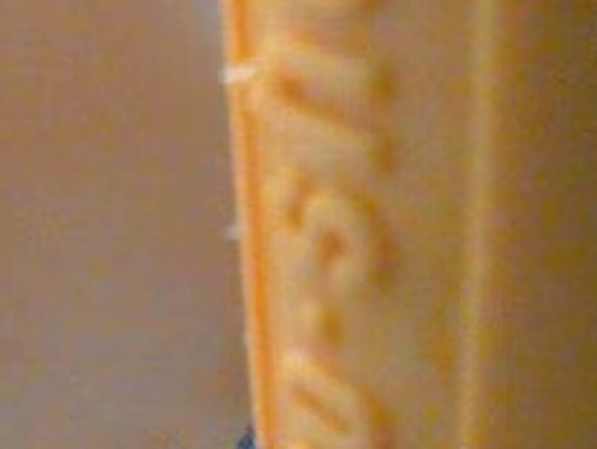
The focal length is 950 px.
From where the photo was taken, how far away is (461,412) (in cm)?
5.7

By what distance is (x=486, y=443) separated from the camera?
0.186 ft

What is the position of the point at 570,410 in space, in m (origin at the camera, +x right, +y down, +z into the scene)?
(0.016, 0.011, 0.054)

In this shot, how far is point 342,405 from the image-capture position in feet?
0.203

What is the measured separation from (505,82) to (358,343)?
20 millimetres

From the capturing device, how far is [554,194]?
49 mm

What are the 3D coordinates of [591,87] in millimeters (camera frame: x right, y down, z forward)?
(15, -7, 46)

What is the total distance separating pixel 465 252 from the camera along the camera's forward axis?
2.07 inches

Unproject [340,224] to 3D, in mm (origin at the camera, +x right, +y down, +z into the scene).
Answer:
(3, 0, 57)

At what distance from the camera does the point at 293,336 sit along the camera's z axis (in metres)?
0.063

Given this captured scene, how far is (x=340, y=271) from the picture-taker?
0.058 meters

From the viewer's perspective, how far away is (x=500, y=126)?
0.160ft

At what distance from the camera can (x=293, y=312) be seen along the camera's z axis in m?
0.062
